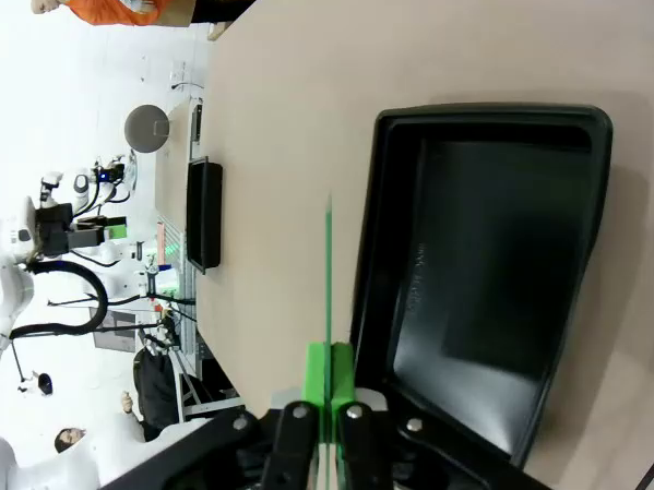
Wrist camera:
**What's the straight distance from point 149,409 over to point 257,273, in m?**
1.654 m

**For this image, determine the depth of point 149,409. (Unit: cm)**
169.2 cm

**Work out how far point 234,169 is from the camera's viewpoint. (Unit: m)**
0.548 m

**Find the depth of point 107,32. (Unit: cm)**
253.1 cm

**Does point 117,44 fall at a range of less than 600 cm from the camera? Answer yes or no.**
yes

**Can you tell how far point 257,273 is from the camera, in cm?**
47.9 cm

